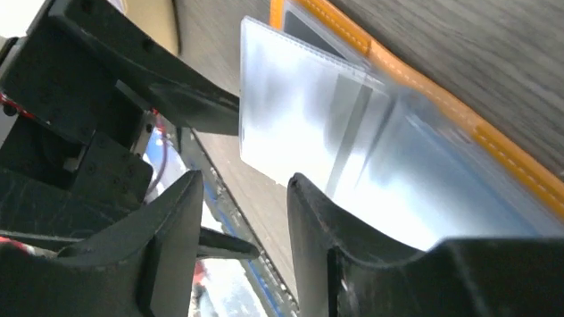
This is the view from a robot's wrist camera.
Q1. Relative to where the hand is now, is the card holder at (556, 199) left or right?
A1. right

